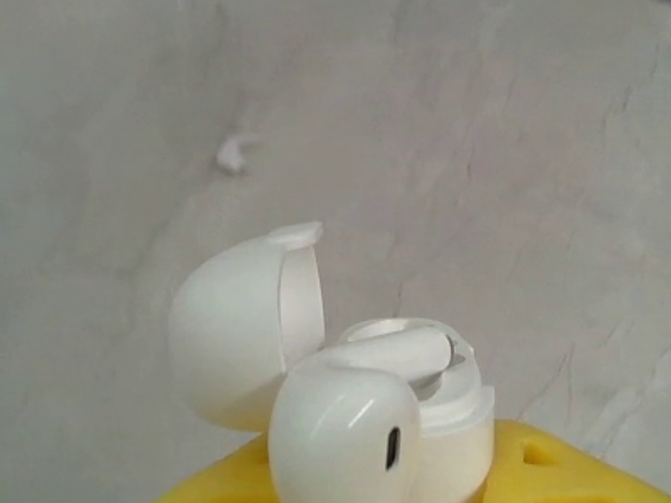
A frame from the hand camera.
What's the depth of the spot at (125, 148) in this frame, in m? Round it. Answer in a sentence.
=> The distance between the lens and the spot at (125, 148) is 0.37 meters.
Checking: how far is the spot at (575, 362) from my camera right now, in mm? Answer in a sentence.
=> Seen from the camera, the spot at (575, 362) lies at a depth of 296 millimeters.
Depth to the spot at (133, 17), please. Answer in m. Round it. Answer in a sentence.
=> The depth of the spot at (133, 17) is 0.45 meters.
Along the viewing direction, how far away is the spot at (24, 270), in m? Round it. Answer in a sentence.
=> The spot at (24, 270) has a depth from the camera of 0.31 meters.
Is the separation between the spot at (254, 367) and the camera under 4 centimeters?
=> nope
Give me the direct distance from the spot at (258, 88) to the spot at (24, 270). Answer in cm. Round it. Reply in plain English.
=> Straight-line distance, the spot at (258, 88) to the spot at (24, 270): 17 centimeters.
